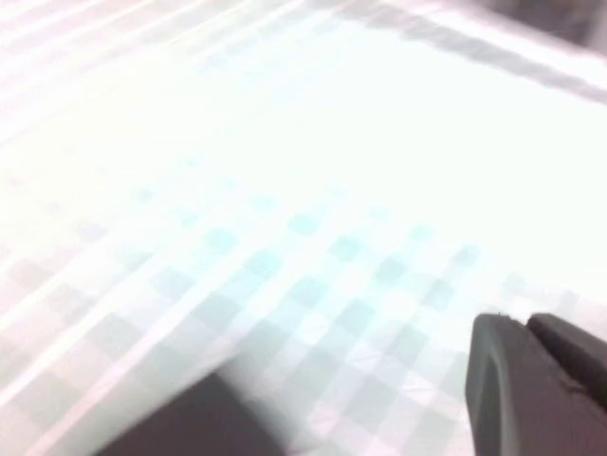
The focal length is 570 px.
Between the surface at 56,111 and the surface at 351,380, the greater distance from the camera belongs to the surface at 56,111.
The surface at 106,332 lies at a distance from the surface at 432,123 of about 36.1 cm.
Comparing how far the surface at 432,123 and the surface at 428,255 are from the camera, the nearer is the surface at 428,255.
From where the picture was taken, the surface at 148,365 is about 35.3 cm away.
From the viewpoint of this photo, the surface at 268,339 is 37.3 cm away.
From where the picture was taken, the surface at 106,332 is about 36.7 cm away.
